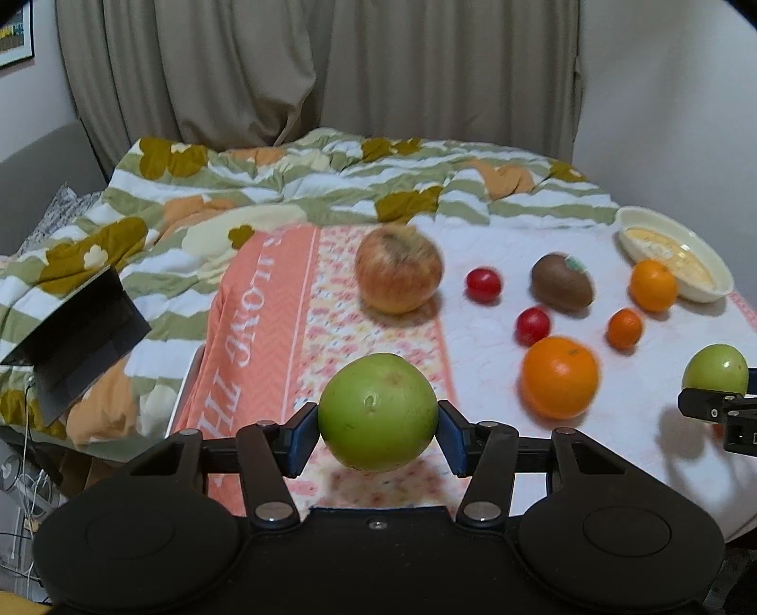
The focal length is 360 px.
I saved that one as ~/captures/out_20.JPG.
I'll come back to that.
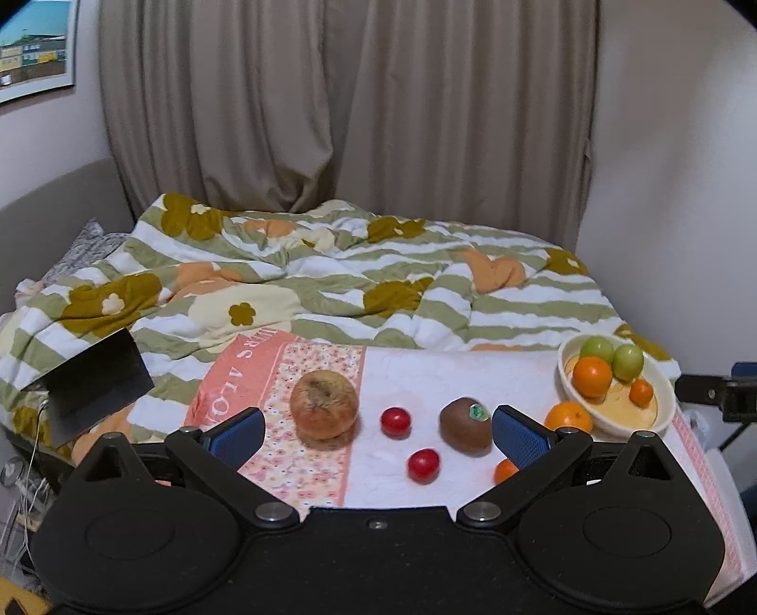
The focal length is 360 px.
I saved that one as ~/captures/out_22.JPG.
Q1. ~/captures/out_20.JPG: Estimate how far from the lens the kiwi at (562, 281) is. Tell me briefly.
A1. It's 11 in away.

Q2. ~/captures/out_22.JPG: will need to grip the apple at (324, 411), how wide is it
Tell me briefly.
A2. 3 in or so.

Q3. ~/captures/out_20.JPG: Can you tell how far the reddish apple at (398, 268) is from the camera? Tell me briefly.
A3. 10 in from the camera.

